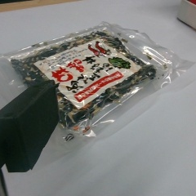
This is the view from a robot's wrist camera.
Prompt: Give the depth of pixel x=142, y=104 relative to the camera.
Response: 23.9 centimeters

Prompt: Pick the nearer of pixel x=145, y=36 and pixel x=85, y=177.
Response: Pixel x=85, y=177

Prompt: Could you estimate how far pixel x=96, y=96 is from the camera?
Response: 22.1 centimeters

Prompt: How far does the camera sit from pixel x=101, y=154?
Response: 19.1 centimeters

